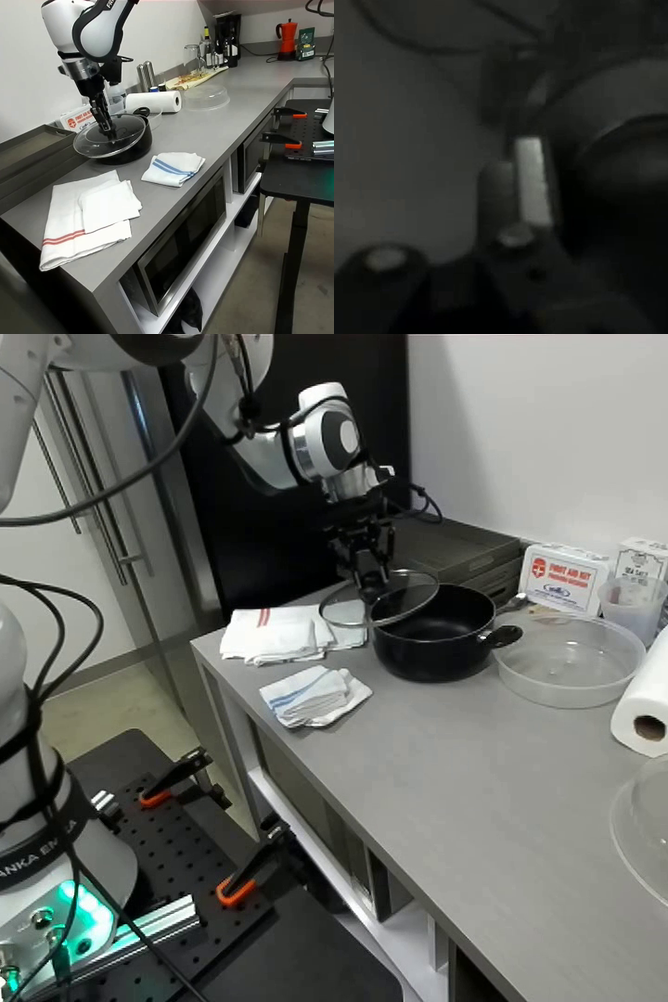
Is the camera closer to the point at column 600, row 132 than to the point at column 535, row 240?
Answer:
No
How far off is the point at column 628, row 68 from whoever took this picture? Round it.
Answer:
Close to 6 in.
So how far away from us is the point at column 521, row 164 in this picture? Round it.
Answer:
Approximately 6 in.
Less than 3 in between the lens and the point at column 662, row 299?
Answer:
No
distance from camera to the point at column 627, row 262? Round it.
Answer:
The depth is 6 in.
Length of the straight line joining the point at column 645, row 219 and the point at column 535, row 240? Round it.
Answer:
~1 in
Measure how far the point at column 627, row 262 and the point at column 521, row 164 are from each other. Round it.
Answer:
They're about 1 in apart.
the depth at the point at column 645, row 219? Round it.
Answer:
Maybe 6 in.
